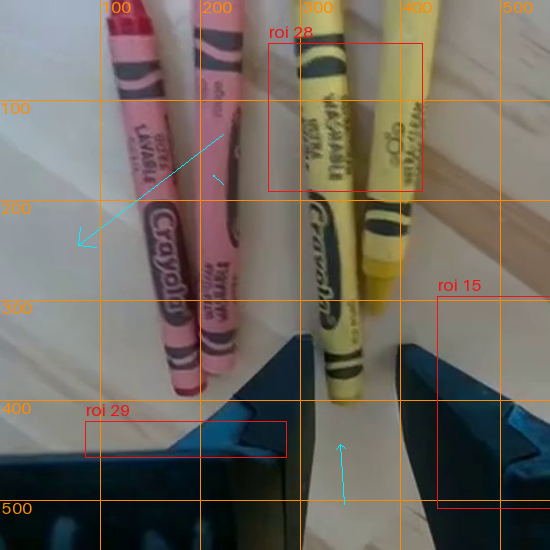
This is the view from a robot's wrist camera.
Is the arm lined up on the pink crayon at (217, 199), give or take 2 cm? No
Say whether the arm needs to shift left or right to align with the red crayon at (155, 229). Left
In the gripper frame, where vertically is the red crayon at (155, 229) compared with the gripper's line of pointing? Up 2.8 cm
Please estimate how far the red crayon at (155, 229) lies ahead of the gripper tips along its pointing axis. 0.5 cm
